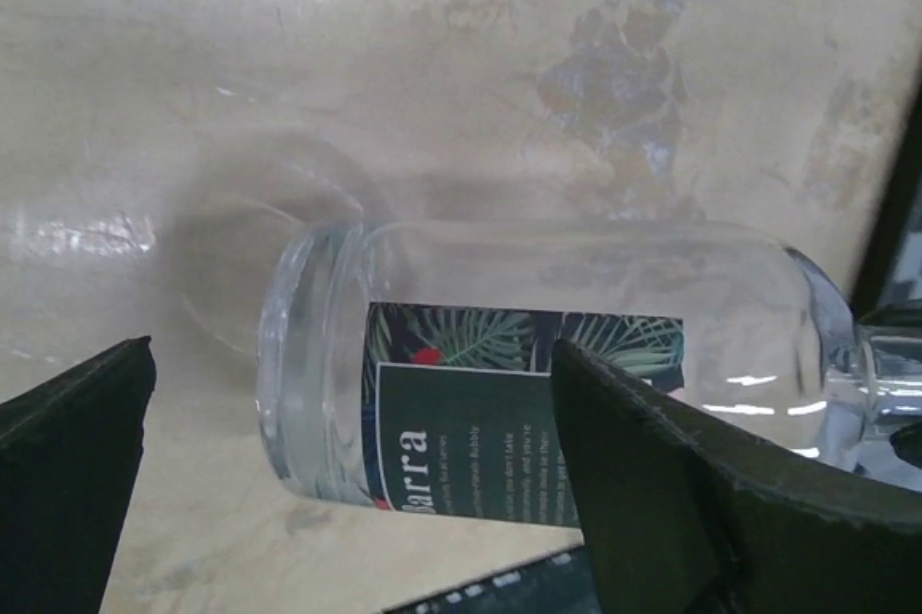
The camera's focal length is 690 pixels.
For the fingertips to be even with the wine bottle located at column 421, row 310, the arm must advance 2.5 cm.
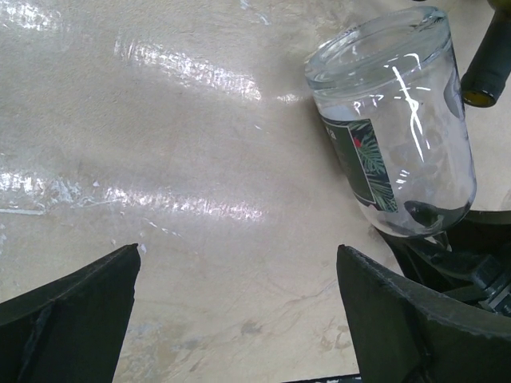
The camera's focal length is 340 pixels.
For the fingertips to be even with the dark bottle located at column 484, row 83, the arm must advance 15.0 cm.
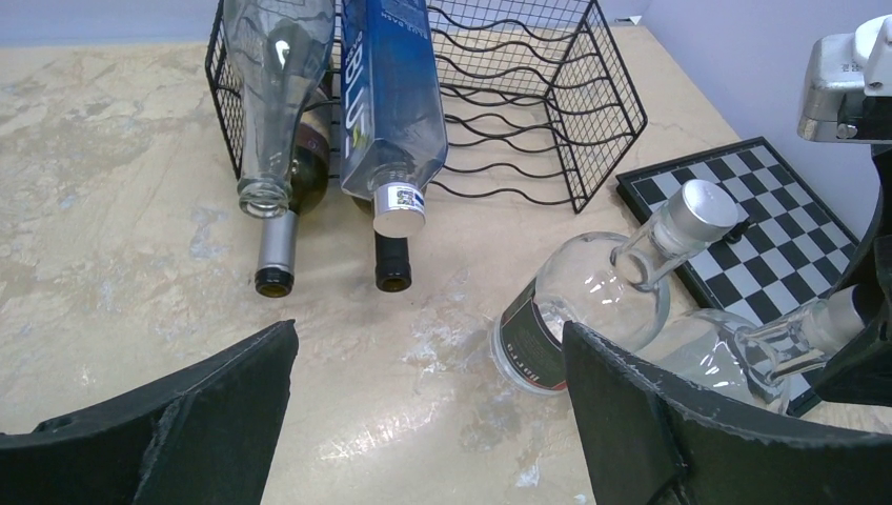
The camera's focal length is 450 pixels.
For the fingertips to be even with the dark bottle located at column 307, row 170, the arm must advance 23.2 cm.
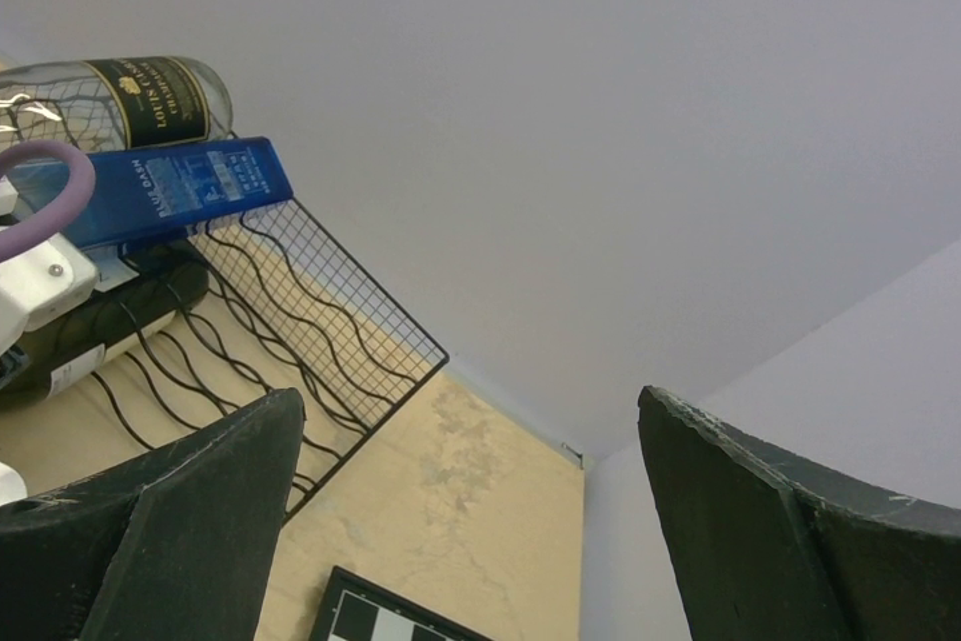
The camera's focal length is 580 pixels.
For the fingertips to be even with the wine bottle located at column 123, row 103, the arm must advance 32.2 cm.
